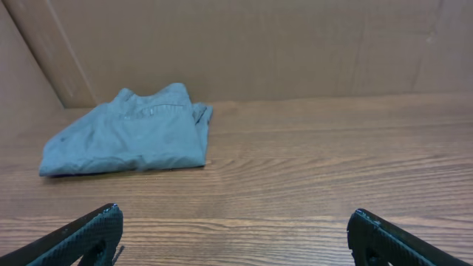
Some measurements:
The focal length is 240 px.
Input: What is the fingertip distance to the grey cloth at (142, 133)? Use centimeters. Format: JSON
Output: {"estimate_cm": 37.9}
